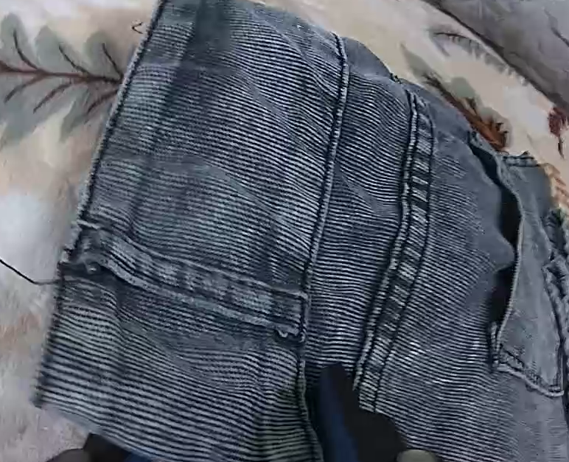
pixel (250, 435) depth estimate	0.092m
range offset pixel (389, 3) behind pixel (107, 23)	0.220m
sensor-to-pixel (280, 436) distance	0.096m
